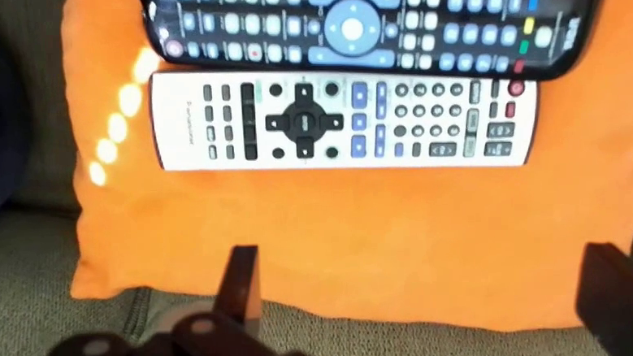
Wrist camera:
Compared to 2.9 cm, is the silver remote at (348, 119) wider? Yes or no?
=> yes
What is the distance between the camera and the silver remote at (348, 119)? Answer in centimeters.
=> 30.9 cm
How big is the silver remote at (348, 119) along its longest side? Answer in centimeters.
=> 19.8 cm
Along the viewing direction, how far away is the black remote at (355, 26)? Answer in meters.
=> 0.279 m
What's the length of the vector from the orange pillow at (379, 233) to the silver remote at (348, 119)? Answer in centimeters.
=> 7.6 cm
